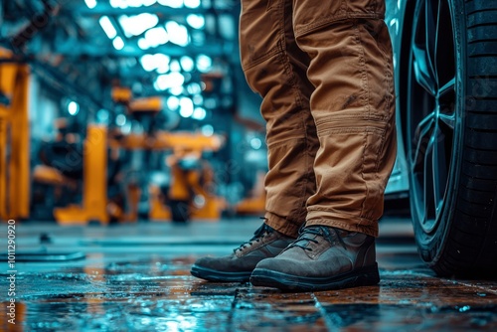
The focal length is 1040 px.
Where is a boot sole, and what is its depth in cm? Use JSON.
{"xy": [315, 281], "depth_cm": 213.8}
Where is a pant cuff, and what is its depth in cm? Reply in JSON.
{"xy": [343, 222], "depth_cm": 222.5}
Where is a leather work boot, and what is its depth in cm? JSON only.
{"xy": [321, 261], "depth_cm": 216.9}
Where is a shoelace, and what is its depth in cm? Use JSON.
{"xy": [315, 233], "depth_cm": 222.9}
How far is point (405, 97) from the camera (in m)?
2.88
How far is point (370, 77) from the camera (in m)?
2.24
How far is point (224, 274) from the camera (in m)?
2.42
